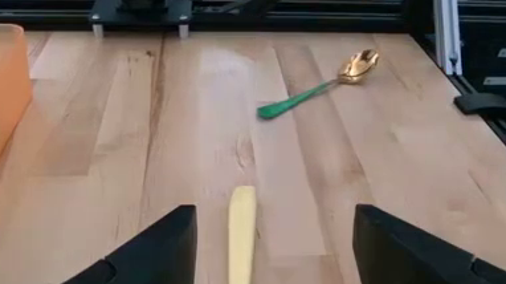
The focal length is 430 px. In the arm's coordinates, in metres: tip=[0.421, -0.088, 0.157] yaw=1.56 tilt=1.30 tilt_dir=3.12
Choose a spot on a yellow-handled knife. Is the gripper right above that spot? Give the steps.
Yellow-handled knife: pixel (240, 258)
Going straight down, the gripper lands: below the image
Error right in the image ≈ -0.001 m
Error up in the image ≈ 0.115 m
Image right, in the arm's axes = (cos(yaw), sin(yaw)) = (cos(1.56), sin(1.56)) = (0.011, 1.000)
Image up, in the arm's axes = (-sin(yaw), cos(yaw)) = (-1.000, 0.011)
Move = error right * image right + error up * image up = -0.001 * (0.011, 1.000) + 0.115 * (-1.000, 0.011) = (-0.115, 0.000) m
Target = tip + move = (0.421, -0.088) + (-0.115, 0.000) = (0.306, -0.088) m
Distance to move = sqrt((-0.115)^2 + 0.000^2) = 0.115 m
Lined up (within 0.02 m)? 0.115 >= 0.02, so no
